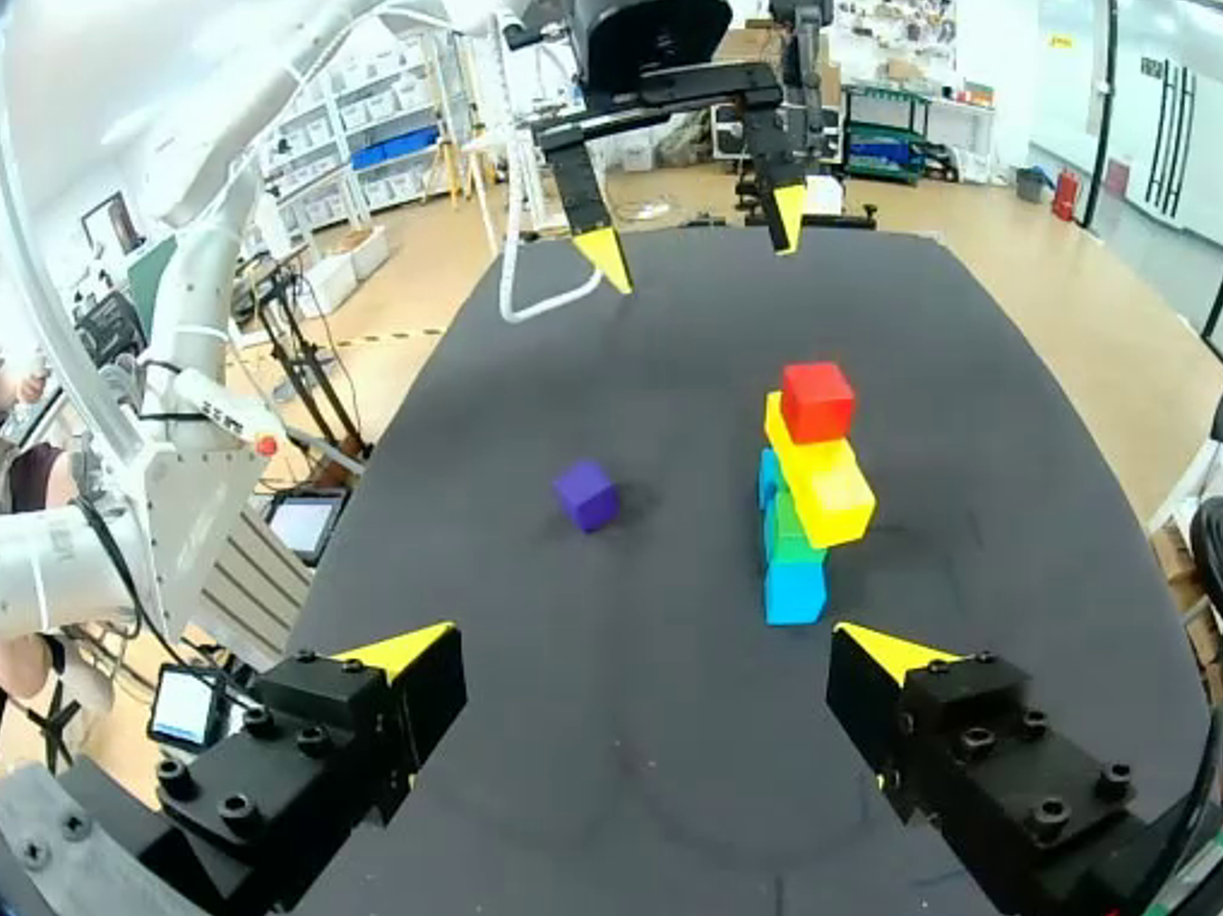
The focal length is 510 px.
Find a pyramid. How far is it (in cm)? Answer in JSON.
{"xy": [798, 496], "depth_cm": 25.8}
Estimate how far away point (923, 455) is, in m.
0.366
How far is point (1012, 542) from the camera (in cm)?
30.1
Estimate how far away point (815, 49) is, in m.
1.773
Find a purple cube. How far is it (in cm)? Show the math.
Location: (587, 494)
Edge pixels: (567, 469), (610, 523)
Size in pixels = sqrt((610 - 567)**2 + (523 - 469)**2) = 69 px
Actual size ~ 4.8 cm
Distance from the camera = focal length * actual size / size in pixels = 510 * 4.8 / 69 = 35.5 cm
